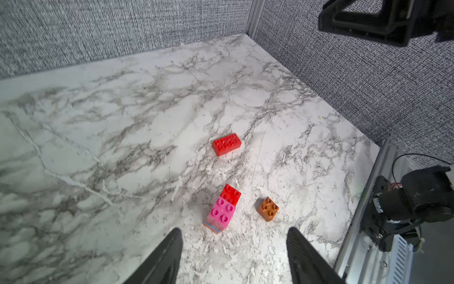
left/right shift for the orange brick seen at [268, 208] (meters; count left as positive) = -0.072
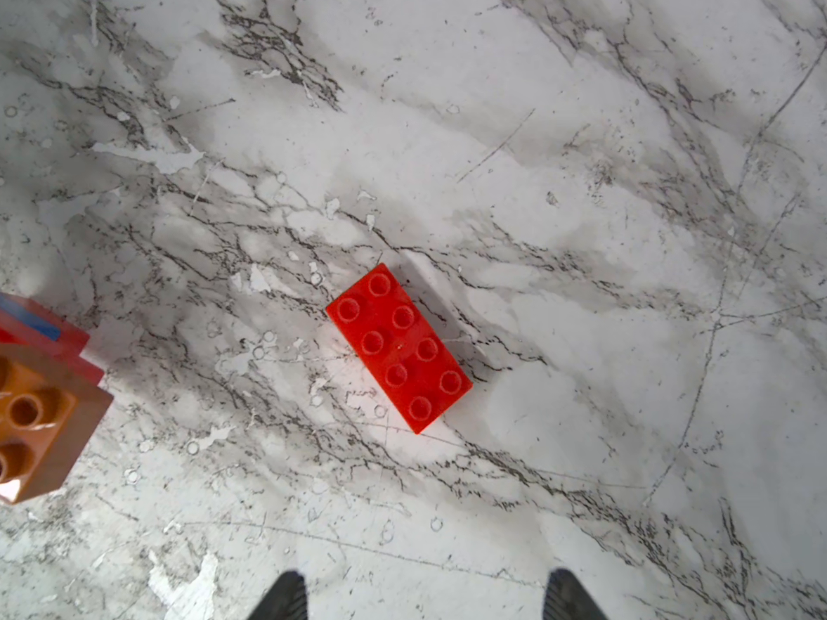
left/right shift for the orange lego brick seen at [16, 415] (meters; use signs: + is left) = 0.120
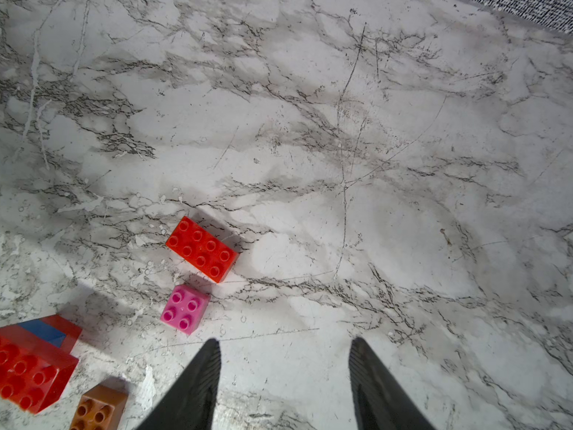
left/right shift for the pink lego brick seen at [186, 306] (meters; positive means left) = 0.095
